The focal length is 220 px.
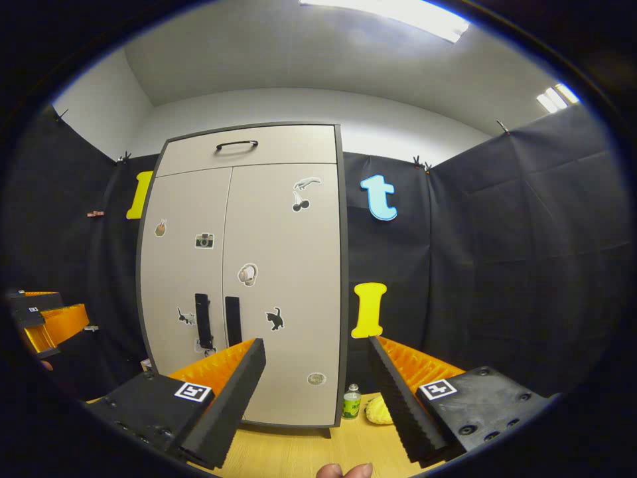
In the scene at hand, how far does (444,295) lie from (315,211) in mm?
936

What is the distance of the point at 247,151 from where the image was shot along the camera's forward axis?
52.9 cm

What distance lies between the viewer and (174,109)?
4.392 ft

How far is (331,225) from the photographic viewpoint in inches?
19.11

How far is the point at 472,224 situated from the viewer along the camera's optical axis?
0.861 meters

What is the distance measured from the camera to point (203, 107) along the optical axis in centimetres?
140.8

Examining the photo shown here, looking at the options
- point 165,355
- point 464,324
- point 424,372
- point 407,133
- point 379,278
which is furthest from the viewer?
point 407,133

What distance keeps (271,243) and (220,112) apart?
5.851ft

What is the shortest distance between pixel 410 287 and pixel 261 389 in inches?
40.57

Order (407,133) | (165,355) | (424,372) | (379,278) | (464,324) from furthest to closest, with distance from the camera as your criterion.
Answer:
(407,133) → (379,278) → (464,324) → (165,355) → (424,372)

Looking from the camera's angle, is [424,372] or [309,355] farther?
[309,355]

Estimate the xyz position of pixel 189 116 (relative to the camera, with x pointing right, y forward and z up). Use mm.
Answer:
(-1172, 1373, 1289)

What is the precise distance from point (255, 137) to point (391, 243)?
958 mm

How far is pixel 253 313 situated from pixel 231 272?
121 millimetres

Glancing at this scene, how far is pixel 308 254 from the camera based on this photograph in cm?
47.8

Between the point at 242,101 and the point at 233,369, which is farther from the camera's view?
the point at 242,101

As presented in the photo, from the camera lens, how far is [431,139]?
166.1 cm

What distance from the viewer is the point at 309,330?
44.1cm

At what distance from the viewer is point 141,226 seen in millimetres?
457

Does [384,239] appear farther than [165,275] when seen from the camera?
Yes

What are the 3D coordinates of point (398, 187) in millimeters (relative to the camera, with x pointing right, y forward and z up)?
(503, 1240, 368)

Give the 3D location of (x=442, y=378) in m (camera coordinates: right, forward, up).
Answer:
(0.065, 0.074, -0.081)

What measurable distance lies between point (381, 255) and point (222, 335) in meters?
0.953
